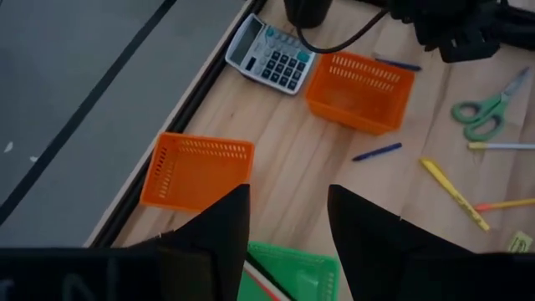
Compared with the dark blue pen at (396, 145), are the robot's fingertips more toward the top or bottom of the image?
The robot's fingertips are closer to the bottom edge than the dark blue pen at (396, 145).
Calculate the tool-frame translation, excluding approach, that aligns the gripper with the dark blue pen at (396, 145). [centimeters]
To center the dark blue pen at (396, 145) on the tool axis, the gripper moves 20.1 cm to the right and 8.7 cm down.
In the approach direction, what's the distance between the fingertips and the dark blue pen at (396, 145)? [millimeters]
The dark blue pen at (396, 145) is 331 mm ahead.
